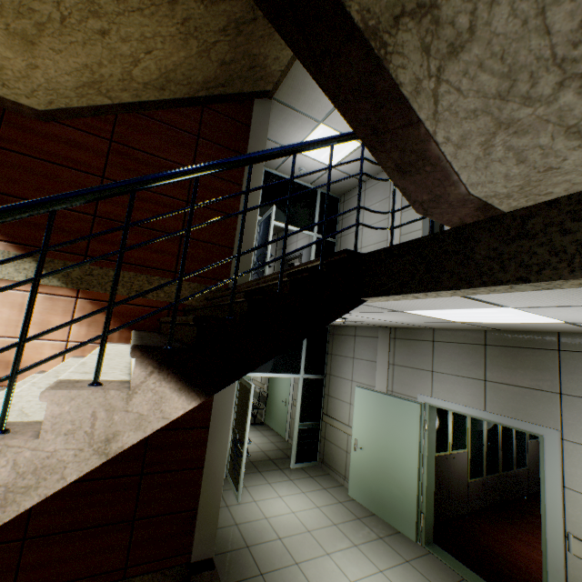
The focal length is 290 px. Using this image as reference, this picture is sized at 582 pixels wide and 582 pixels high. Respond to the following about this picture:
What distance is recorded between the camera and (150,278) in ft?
12.2

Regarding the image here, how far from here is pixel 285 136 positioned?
577 centimetres

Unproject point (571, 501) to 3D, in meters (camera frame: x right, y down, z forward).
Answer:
(2.99, 2.25, 3.11)

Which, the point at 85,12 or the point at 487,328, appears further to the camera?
the point at 487,328

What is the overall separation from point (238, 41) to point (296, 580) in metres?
6.46

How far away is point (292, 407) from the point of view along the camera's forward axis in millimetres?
8344

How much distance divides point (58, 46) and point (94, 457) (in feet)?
11.3

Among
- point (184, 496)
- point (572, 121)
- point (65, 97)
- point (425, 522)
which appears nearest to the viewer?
point (572, 121)

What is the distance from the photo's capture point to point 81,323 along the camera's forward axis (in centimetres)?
336

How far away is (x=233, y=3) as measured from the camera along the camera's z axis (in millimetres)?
2871

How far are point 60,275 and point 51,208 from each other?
2.62 meters

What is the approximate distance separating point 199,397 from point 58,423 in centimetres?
52

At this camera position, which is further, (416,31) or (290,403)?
(290,403)

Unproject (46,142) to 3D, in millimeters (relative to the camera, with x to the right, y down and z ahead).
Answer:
(-2814, -1713, 3354)

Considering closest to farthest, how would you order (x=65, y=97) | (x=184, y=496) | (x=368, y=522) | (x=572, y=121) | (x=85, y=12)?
1. (x=572, y=121)
2. (x=85, y=12)
3. (x=65, y=97)
4. (x=184, y=496)
5. (x=368, y=522)

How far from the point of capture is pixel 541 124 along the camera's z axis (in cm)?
80

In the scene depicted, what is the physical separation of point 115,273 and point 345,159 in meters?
6.02

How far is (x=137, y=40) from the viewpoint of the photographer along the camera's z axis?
2.84 metres

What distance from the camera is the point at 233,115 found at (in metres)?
4.49

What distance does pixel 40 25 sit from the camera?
237 cm

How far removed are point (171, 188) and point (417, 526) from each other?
620cm

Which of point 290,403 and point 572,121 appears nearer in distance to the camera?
point 572,121

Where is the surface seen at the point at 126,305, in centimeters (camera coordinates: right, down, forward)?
(-203, 17, 359)
